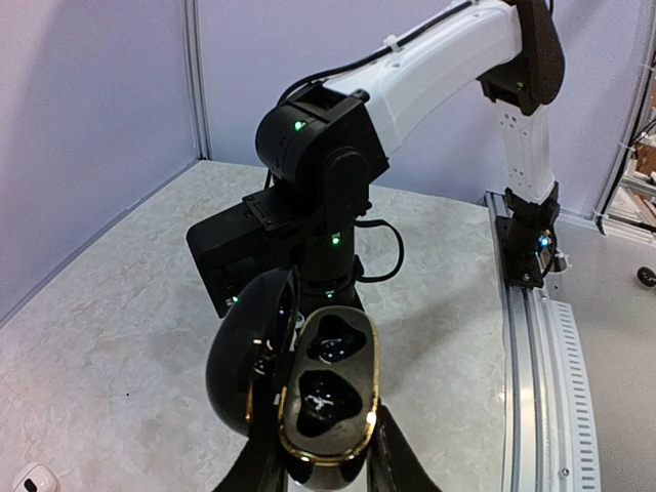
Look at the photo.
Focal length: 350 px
[request] So which is further, the point at (x=144, y=250) or the charging case at (x=328, y=394)?
[reply] The point at (x=144, y=250).
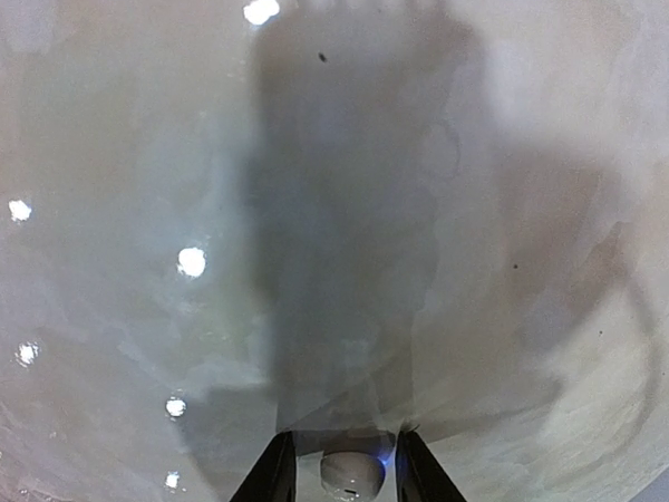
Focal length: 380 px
[request] So which is further, the point at (x=94, y=486) or the point at (x=233, y=356)?
[reply] The point at (x=94, y=486).
